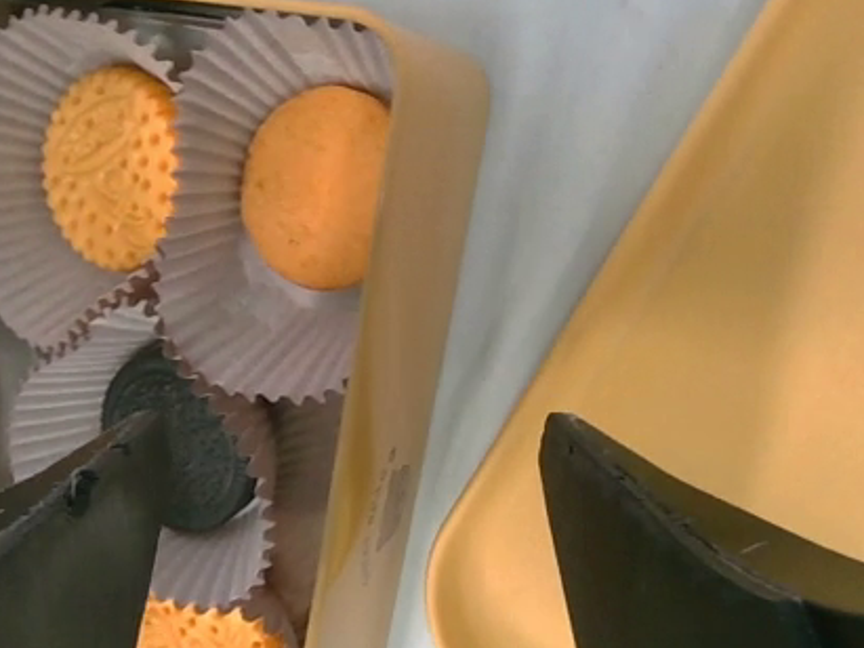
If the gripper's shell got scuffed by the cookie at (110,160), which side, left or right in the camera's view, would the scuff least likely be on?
right
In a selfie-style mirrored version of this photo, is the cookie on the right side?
yes
